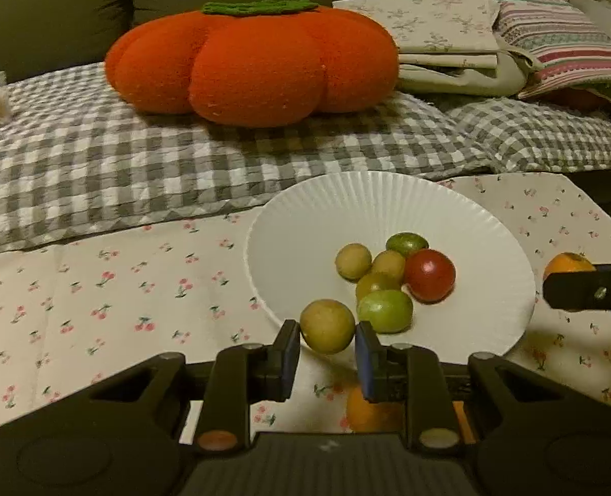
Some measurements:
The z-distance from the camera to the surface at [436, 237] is 31 cm.
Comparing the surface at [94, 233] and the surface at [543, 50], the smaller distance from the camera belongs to the surface at [94, 233].
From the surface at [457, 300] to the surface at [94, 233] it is 32 cm.
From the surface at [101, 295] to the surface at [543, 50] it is 74 cm.
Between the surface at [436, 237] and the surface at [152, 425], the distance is 29 cm.
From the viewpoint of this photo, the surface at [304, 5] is 39 cm away.
